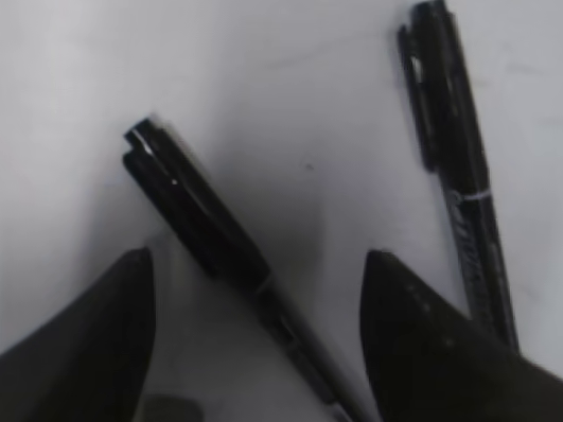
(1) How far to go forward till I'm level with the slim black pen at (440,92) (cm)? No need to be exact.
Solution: 3 centimetres
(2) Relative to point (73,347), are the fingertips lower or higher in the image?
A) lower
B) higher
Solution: B
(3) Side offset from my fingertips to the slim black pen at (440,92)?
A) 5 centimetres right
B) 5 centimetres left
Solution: A
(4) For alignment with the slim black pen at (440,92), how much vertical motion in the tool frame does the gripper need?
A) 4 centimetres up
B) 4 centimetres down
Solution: A
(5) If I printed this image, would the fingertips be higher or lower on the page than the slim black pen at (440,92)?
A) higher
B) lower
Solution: B
